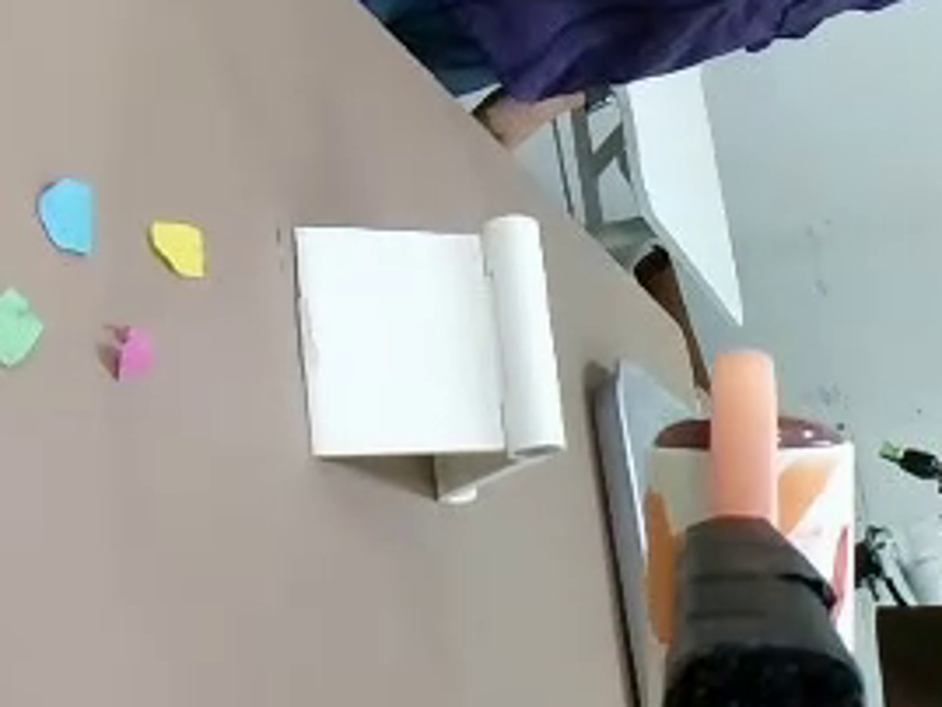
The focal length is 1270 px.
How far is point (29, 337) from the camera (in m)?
0.349
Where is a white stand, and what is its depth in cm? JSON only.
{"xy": [428, 351], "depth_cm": 54.0}
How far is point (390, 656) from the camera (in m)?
0.543
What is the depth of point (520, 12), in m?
0.850
